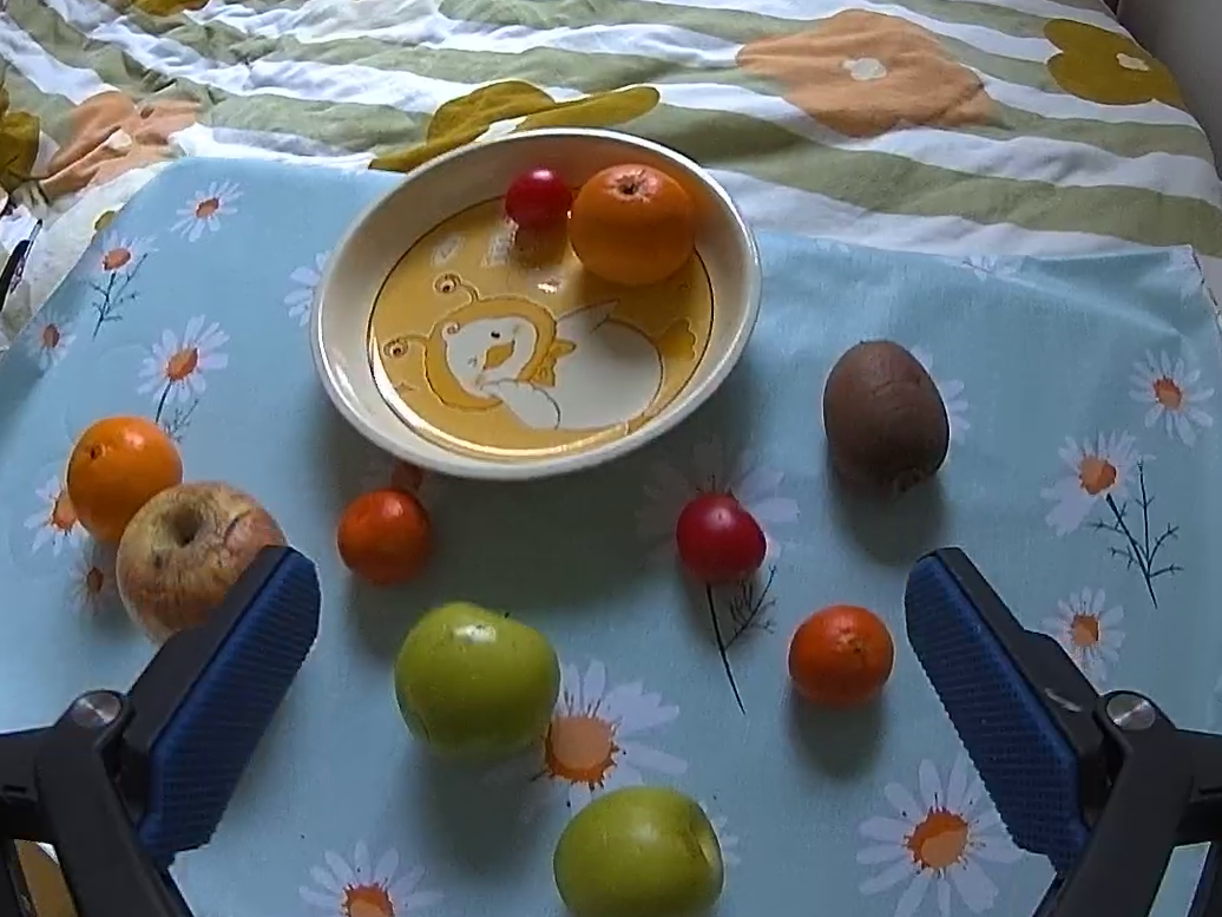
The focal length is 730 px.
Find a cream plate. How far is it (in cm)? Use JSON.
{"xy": [470, 349], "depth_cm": 32.6}
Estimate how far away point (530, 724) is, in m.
0.206
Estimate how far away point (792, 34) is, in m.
0.795
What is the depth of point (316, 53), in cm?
88.4
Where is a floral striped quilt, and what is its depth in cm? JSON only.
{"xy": [901, 83], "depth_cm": 71.4}
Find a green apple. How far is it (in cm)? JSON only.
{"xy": [639, 860], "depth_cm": 16.3}
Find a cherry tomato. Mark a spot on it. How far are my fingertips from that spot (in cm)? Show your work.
Where the fingertips would meet: pixel (612, 554), depth ≈ 12.9 cm
Cherry tomato: pixel (718, 536), depth ≈ 24.7 cm
Forward = object depth - fingertip depth = 24.7 - 12.9 = 11.8 cm
Right of the fingertips ≈ 3.8 cm
Down from the fingertips ≈ 2.7 cm
Straight-line distance = √(forward² + right² + down²) = √(11.8² + 3.8² + 2.7²) = 12.7 cm
